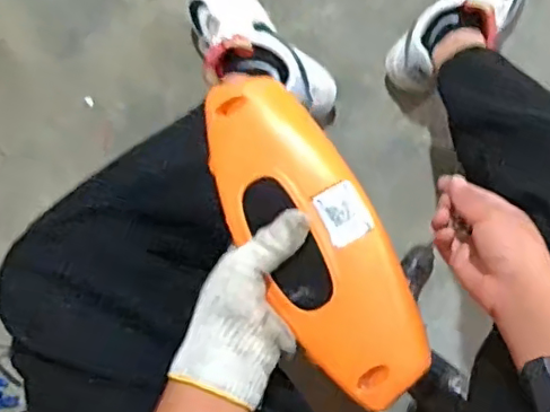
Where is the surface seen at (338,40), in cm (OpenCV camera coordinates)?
(10.0, -25.5, 98.8)

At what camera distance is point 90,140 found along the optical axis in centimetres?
103.4

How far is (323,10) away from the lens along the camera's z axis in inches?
39.25

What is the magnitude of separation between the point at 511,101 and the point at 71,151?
667mm

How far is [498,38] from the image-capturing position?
93.8 centimetres

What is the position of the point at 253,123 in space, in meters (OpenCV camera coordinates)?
(-0.015, -0.069, 0.550)

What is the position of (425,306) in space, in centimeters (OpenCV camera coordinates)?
(20.9, 13.9, 86.2)

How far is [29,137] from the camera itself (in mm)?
1047

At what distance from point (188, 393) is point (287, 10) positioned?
2.186 ft

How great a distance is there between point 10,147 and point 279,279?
26.51 inches

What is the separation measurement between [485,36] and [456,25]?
0.139ft

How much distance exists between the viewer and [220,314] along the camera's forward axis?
1.613ft

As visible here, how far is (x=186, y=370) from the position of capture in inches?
19.32

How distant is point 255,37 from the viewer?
883 millimetres

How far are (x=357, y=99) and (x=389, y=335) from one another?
1.725 ft

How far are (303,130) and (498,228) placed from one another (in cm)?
18.5

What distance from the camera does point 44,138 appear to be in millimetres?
1044

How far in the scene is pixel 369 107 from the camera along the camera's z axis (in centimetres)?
95.5
